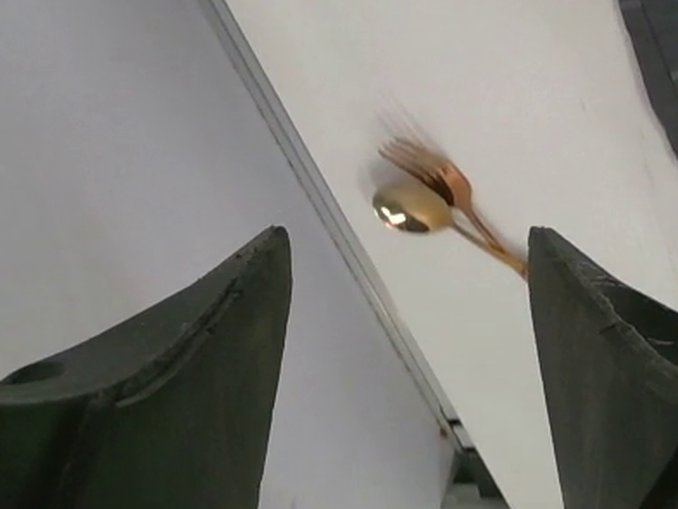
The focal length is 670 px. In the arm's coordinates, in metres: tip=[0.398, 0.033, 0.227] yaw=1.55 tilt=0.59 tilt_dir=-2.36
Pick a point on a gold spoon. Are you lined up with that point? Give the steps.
Gold spoon: at (406, 207)
Where the gripper would land: (604, 12)
Error right in the image ≈ -0.097 m
Error up in the image ≈ -0.121 m
Image right, in the arm's axes = (cos(yaw), sin(yaw)) = (cos(1.55), sin(1.55)) = (0.021, 1.000)
Image up, in the arm's axes = (-sin(yaw), cos(yaw)) = (-1.000, 0.021)
Move = error right × image right + error up × image up = -0.097 × (0.021, 1.000) + (-0.121) × (-1.000, 0.021) = (0.119, -0.100) m
New position = tip + move = (0.398, 0.033) + (0.119, -0.100) = (0.517, -0.067) m
Distance to move = √(0.119² + (-0.100)²) = 0.155 m
Lined up (within 0.02 m)? 0.155 ≥ 0.02, so no
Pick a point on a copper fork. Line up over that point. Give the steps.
Copper fork: at (414, 157)
Where the gripper would land: (604, 12)
Error right in the image ≈ -0.100 m
Error up in the image ≈ -0.098 m
Image right, in the arm's axes = (cos(yaw), sin(yaw)) = (cos(1.55), sin(1.55)) = (0.021, 1.000)
Image up, in the arm's axes = (-sin(yaw), cos(yaw)) = (-1.000, 0.021)
Move = error right × image right + error up × image up = -0.100 × (0.021, 1.000) + (-0.098) × (-1.000, 0.021) = (0.096, -0.102) m
New position = tip + move = (0.398, 0.033) + (0.096, -0.102) = (0.494, -0.069) m
Distance to move = √(0.096² + (-0.102)²) = 0.140 m
Lined up already (within 0.02 m)? 0.140 ≥ 0.02, so no
